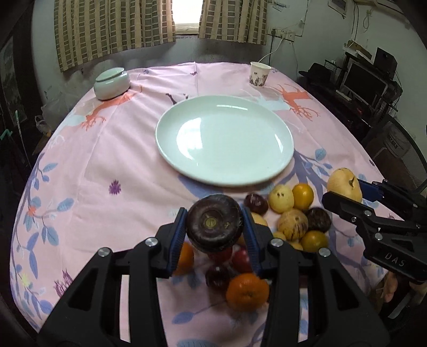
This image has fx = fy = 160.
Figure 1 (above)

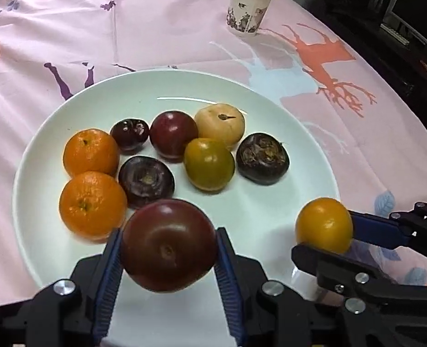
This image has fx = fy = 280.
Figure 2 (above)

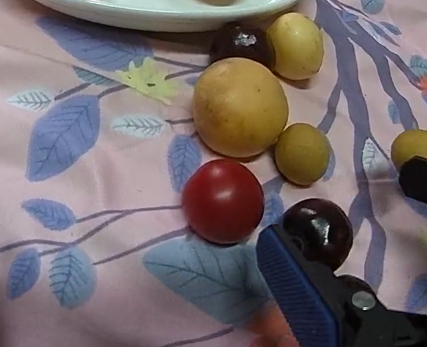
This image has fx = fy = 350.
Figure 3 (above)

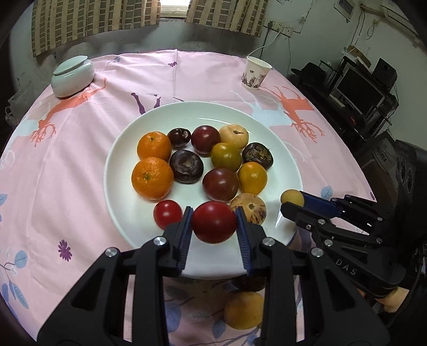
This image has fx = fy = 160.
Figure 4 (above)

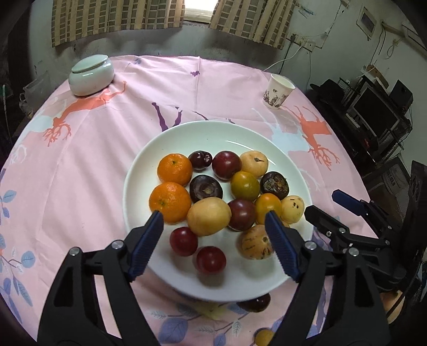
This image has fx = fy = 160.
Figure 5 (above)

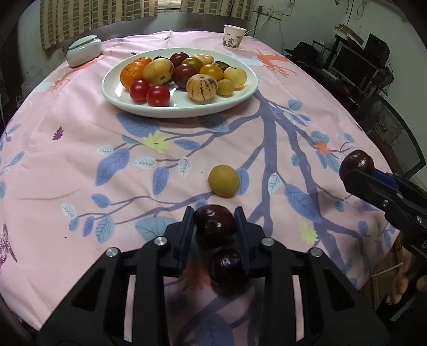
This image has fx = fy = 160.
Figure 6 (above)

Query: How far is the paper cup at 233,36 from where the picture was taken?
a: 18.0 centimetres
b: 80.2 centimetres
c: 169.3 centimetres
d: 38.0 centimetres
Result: d
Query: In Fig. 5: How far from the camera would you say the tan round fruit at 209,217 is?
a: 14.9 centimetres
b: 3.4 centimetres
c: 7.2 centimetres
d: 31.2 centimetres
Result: a
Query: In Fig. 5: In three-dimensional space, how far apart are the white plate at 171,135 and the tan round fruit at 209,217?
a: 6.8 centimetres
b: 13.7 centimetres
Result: b
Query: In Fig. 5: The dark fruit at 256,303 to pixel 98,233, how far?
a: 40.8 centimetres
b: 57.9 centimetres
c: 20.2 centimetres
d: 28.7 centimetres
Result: c
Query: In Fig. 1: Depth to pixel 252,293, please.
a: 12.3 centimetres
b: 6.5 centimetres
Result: a
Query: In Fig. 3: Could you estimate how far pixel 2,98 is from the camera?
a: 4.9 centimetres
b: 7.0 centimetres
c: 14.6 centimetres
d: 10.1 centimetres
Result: c
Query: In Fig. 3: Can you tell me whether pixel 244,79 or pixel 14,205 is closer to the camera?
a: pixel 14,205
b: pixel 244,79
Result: a
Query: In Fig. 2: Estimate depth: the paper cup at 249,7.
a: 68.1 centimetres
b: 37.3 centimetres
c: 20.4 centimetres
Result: b
